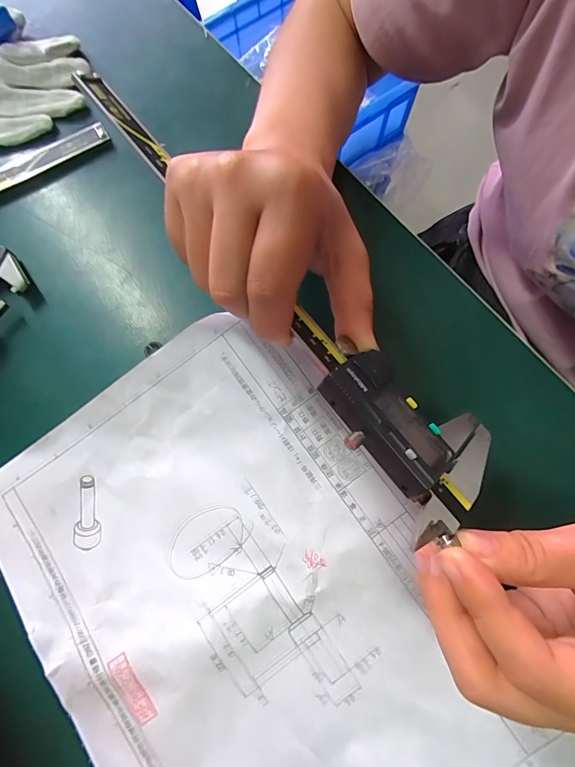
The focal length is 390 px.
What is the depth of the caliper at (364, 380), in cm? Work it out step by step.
Edge pixels: (102, 79), (445, 546)
Physical size ≈ 26.9 cm
Apparent size = √((445 - 102)² + (546 - 79)²) = 579 px
Distance from the camera = focal length · physical size / apparent size = 390 · 26.9 / 579 = 18.1 cm
